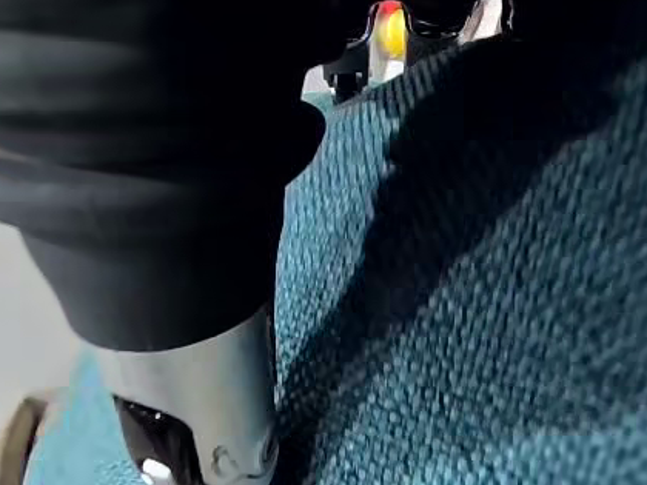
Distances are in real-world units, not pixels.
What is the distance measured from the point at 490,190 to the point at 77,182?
66 millimetres

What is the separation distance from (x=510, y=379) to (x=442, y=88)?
0.062m

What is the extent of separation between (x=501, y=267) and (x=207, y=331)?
0.049m

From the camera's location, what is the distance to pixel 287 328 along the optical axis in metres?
0.096

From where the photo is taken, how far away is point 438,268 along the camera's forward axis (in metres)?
0.084

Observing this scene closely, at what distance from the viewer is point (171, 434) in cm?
6.9

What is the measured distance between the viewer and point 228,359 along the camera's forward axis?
0.218ft

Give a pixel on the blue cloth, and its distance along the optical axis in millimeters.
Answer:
(613, 351), 64 millimeters

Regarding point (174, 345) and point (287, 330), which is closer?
point (174, 345)

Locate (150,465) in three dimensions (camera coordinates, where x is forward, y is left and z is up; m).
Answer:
(0.072, 0.026, -0.033)

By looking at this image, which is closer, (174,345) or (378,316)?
(174,345)

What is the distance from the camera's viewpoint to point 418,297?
0.084 m

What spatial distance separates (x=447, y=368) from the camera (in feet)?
0.248

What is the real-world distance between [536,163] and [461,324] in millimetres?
32

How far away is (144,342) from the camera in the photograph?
6.3 centimetres

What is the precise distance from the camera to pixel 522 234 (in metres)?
0.078

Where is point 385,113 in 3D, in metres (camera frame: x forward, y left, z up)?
(0.105, -0.014, 0.030)
